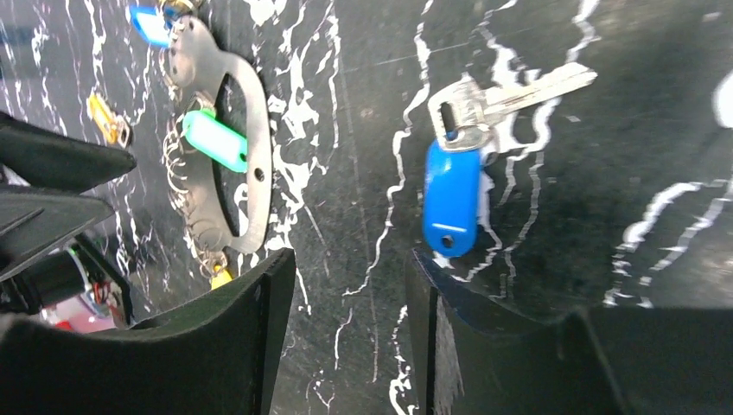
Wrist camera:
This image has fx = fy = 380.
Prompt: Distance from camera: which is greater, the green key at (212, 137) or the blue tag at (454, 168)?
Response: The green key, by depth.

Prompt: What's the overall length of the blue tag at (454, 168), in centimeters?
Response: Around 4.2 centimeters, longest side.

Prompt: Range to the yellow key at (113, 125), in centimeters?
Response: Looks like 30.8 centimeters.

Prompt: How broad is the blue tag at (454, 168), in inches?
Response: My estimate is 0.8 inches.

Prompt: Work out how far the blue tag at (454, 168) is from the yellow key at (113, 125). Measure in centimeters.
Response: ~30.0 centimeters

